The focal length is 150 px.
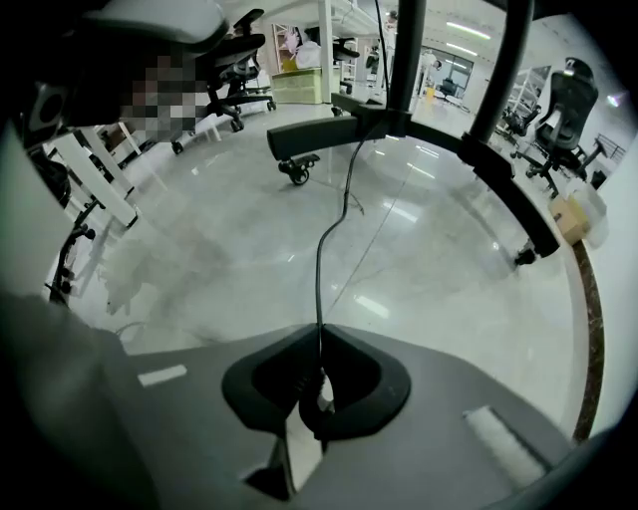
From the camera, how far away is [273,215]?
0.818ft

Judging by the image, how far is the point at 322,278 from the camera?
196 mm

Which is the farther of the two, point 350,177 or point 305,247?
point 350,177

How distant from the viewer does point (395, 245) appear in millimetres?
218

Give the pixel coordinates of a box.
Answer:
(580,214)

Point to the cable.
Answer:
[318, 269]

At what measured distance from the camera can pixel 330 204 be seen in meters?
0.26

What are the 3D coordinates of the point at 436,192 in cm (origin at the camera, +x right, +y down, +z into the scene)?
(26.0, -13.5, 28.3)

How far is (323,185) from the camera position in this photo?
0.938ft

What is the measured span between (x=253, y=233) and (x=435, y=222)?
324 millimetres

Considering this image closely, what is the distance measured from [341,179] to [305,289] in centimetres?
23.3

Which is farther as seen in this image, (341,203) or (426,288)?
(341,203)

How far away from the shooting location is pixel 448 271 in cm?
19.5

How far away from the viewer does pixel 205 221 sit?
250 mm

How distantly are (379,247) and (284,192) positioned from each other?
0.665ft

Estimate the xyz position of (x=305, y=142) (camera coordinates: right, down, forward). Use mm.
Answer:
(-28, -180, 216)

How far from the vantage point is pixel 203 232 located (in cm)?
23.7

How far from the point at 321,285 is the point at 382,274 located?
0.277ft
